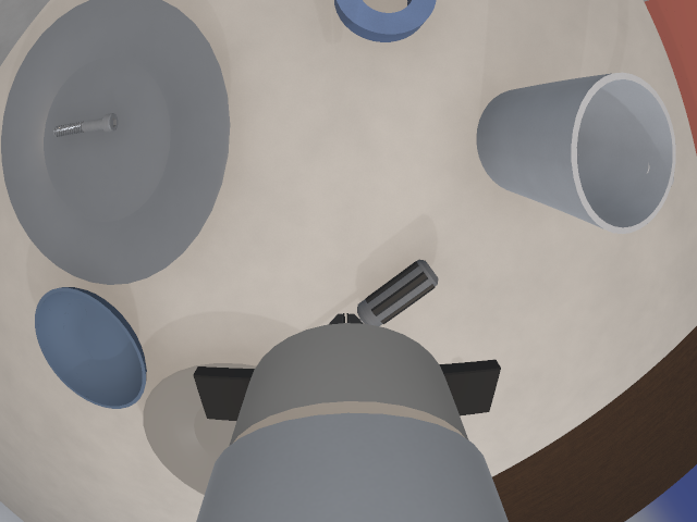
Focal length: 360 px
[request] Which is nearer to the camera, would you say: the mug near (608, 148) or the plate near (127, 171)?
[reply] mug
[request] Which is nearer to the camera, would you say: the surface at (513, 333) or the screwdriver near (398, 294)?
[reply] screwdriver near (398, 294)
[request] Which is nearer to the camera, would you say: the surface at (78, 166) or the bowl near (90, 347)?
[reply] surface at (78, 166)
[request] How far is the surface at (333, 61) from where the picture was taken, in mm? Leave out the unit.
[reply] 193
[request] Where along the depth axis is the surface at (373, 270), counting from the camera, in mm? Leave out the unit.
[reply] 239
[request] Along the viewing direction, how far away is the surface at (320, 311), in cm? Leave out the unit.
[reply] 24.8
